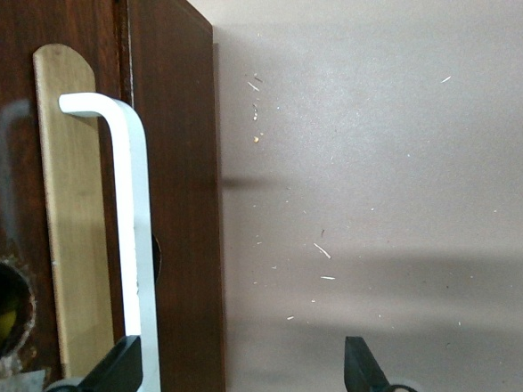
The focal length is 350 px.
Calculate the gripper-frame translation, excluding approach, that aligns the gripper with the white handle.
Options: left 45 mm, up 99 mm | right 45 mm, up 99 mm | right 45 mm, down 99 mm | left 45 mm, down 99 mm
left 45 mm, up 99 mm
